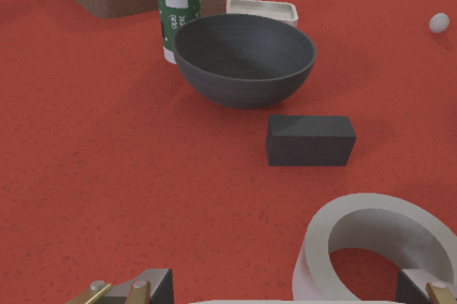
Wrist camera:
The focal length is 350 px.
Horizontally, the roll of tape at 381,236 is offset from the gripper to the right.
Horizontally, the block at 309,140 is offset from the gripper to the right.
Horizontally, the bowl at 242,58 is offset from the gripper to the left.
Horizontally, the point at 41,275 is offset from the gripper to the left.
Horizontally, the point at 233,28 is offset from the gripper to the left.
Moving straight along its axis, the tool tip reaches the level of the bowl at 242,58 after 0.325m.
